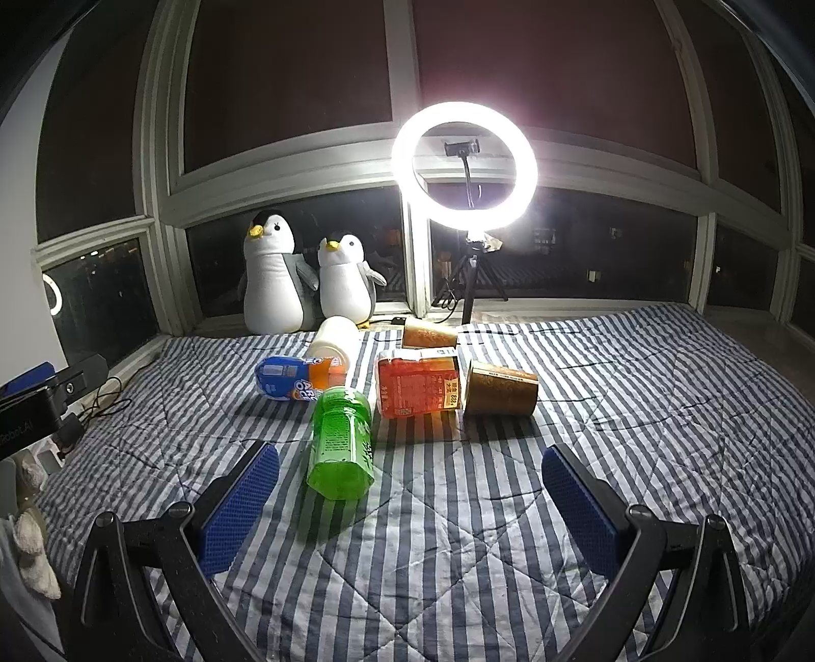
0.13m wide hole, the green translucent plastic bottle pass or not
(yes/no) Yes.
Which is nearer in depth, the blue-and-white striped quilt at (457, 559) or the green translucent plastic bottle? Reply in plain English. Closer: the blue-and-white striped quilt
